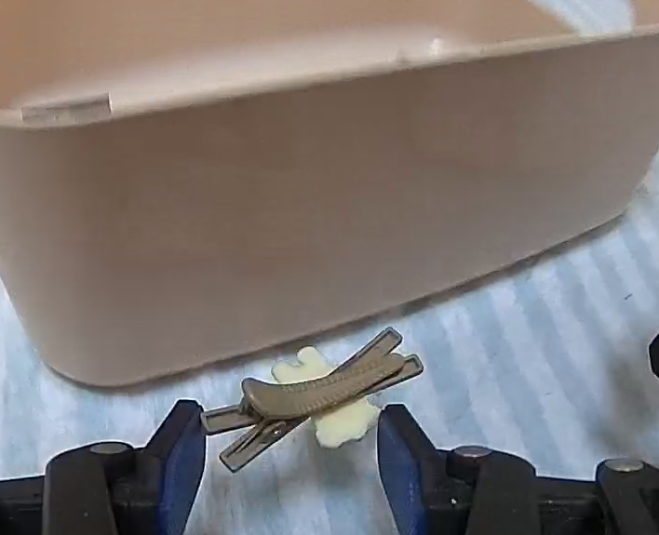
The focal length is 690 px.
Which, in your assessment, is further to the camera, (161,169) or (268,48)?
(268,48)

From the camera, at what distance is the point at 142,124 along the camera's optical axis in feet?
0.448

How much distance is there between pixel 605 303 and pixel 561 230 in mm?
39

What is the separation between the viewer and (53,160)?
0.448 feet

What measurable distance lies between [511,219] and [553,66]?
0.226 ft

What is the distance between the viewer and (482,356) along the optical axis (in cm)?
25.2

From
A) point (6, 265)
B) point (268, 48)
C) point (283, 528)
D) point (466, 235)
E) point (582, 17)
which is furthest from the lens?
point (268, 48)

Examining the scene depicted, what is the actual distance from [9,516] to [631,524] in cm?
8.4

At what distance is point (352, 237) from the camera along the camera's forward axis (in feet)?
0.652

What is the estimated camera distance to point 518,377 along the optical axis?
0.248 meters

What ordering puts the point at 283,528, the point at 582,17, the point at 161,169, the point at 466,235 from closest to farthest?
1. the point at 161,169
2. the point at 283,528
3. the point at 466,235
4. the point at 582,17

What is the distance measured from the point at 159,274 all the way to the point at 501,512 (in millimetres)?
117

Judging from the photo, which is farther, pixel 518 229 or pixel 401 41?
pixel 401 41

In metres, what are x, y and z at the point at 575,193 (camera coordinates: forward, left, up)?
(0.253, -0.094, 0.028)

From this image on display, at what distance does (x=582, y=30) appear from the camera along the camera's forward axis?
0.326m

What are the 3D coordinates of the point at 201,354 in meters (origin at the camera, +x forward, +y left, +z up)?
(0.214, 0.040, -0.027)

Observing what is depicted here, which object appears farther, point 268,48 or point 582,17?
point 268,48

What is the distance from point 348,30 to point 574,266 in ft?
0.611

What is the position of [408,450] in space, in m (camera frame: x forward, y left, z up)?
(0.111, -0.013, -0.030)

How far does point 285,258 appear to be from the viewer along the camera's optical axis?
0.629ft

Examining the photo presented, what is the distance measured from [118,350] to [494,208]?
0.128 m

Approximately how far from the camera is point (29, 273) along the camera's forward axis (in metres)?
0.169

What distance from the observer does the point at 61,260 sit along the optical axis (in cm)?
16.2
